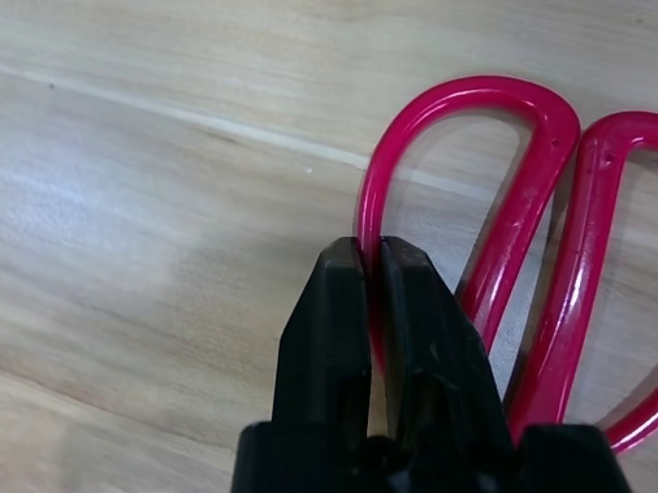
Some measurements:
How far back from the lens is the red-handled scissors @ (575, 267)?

4.3in from the camera.

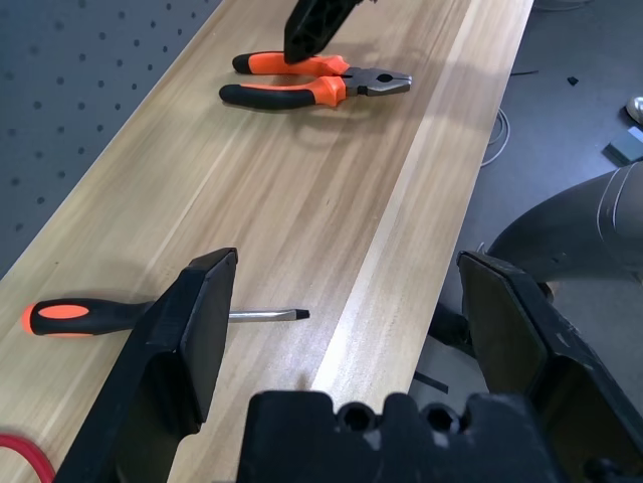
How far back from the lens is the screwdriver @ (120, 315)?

9.7in from the camera.

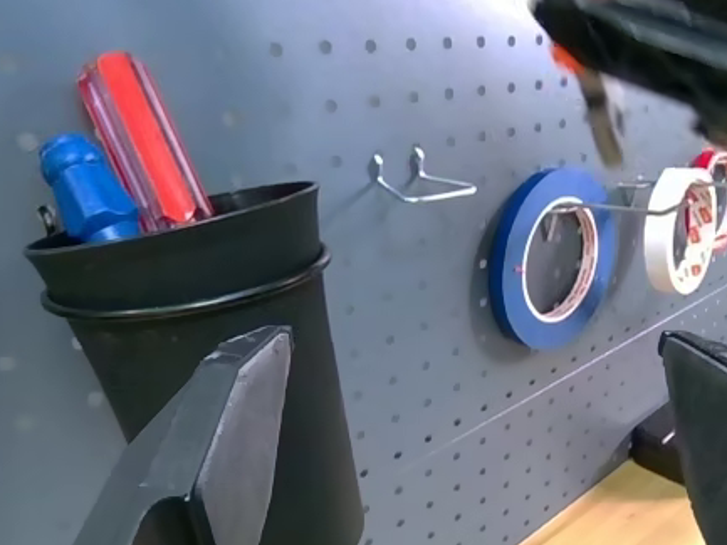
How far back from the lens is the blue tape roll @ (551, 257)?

16.8in from the camera.

